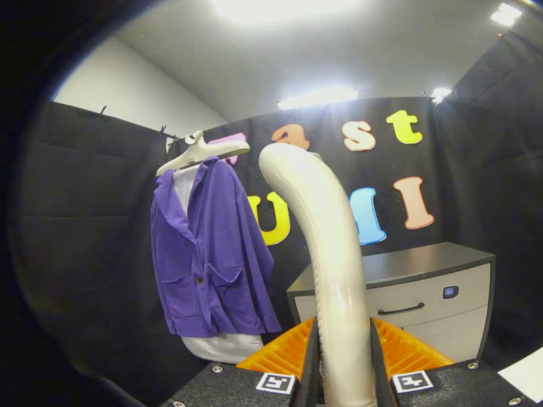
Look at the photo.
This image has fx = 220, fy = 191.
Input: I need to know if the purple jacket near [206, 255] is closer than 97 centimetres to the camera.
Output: Yes
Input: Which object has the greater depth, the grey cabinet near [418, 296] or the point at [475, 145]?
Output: The point at [475, 145]
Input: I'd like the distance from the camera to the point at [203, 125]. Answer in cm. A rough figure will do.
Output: Roughly 298 centimetres
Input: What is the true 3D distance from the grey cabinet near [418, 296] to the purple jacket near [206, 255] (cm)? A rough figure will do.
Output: Roughly 53 centimetres
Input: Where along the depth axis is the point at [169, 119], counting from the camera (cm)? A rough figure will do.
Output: Roughly 221 centimetres
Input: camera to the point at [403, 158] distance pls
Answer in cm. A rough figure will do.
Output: Roughly 98 centimetres
